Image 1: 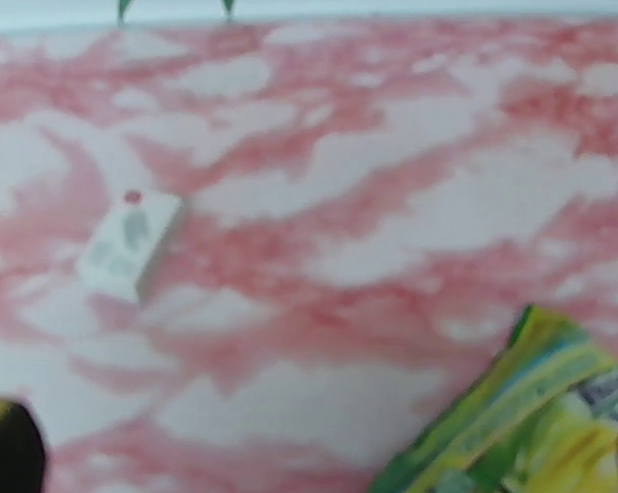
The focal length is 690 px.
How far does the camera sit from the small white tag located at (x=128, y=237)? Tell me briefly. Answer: 0.294 meters.
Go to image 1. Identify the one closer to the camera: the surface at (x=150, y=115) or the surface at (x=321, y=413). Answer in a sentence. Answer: It's the surface at (x=321, y=413).
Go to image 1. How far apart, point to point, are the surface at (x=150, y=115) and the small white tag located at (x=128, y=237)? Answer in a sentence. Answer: My estimate is 0.103 meters.
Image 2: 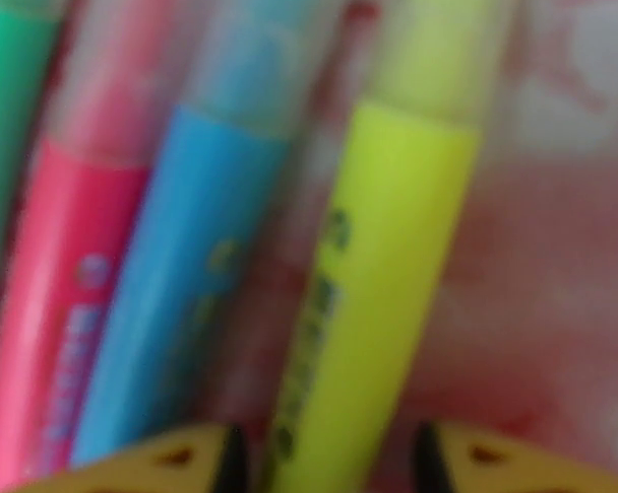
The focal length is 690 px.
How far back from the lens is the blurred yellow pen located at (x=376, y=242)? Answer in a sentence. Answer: I'd say 0.075 meters.
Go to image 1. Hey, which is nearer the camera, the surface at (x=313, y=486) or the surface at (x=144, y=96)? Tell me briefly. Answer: Looks like the surface at (x=313, y=486).
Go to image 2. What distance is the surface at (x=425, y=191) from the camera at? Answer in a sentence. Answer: It's 0.074 meters away.
